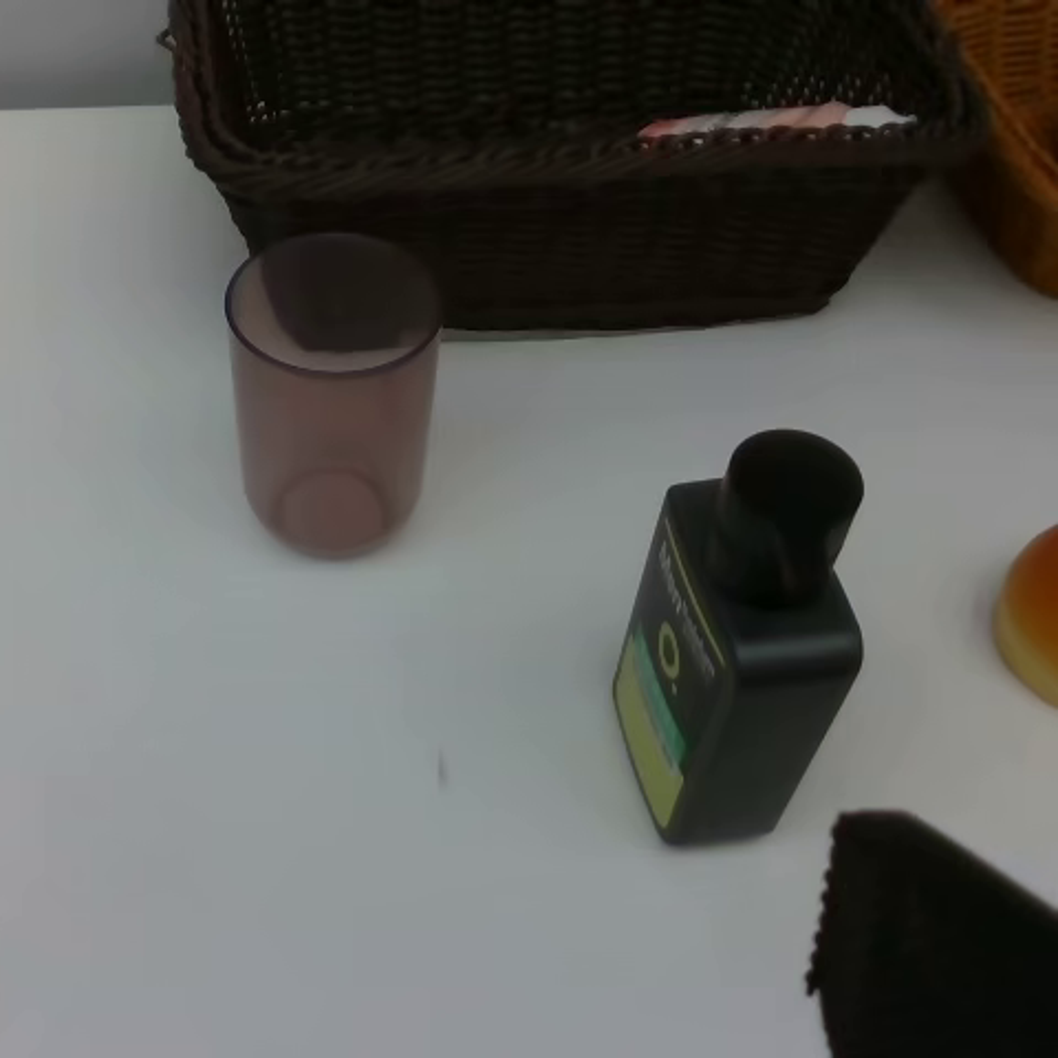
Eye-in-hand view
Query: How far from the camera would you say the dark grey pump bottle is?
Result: about 13.1 in
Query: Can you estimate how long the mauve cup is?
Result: about 4.3 in
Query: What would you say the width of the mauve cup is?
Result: about 2.5 in
